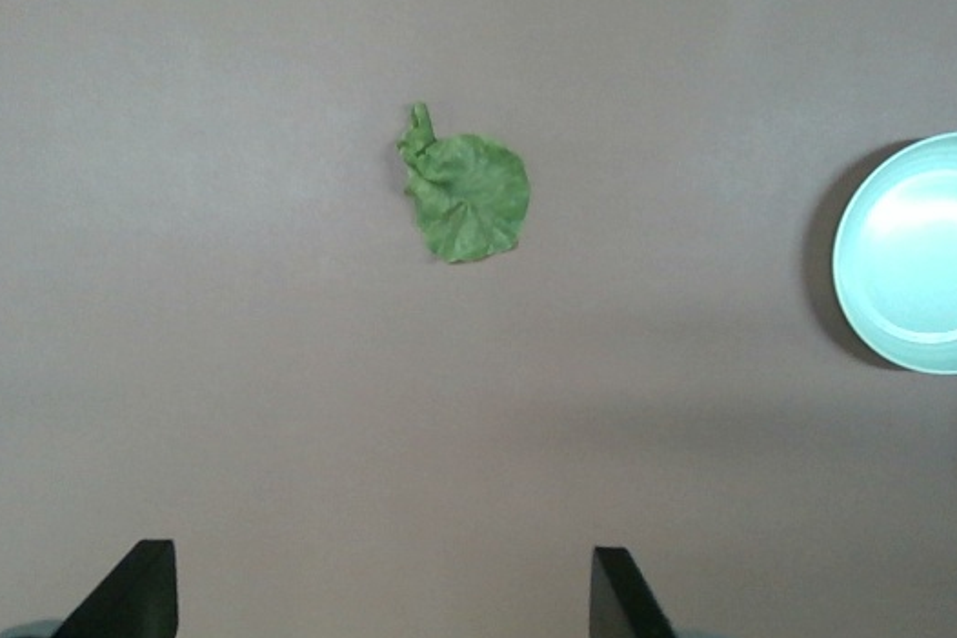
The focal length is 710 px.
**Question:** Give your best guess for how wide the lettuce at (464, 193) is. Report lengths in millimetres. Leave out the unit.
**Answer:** 110

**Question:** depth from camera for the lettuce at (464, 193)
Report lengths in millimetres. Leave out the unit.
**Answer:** 596

